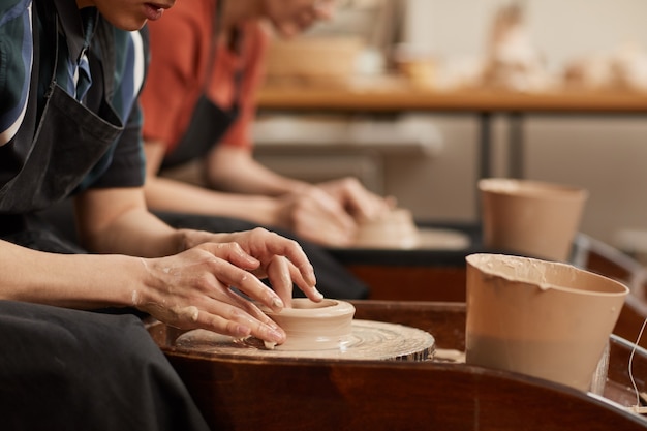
Measured along its longest side, the small clay bowl at (314, 324) is about 0.1 m.
